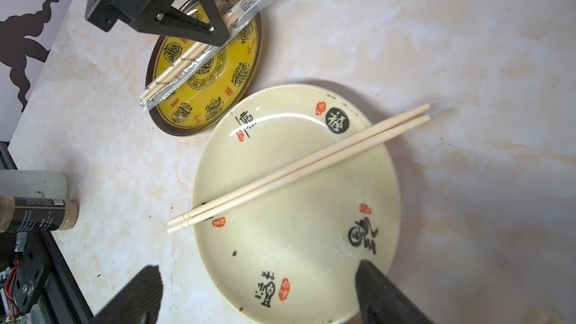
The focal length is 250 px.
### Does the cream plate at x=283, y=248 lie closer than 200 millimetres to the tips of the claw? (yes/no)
yes

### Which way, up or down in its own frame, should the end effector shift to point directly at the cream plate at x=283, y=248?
down

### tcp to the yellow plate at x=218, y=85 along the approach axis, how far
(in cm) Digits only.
17.5

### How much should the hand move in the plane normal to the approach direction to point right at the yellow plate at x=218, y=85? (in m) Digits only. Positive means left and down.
(0.040, -0.022)

